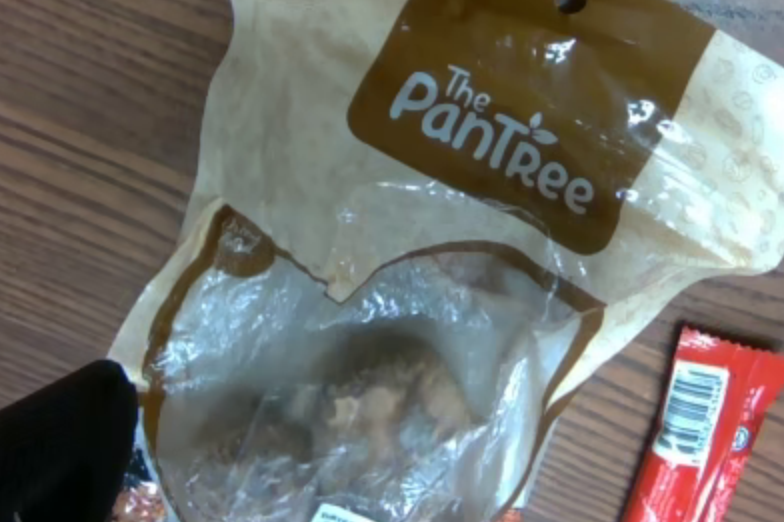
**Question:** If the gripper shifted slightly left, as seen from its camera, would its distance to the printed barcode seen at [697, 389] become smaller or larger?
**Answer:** larger

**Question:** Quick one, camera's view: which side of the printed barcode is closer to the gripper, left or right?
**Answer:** left

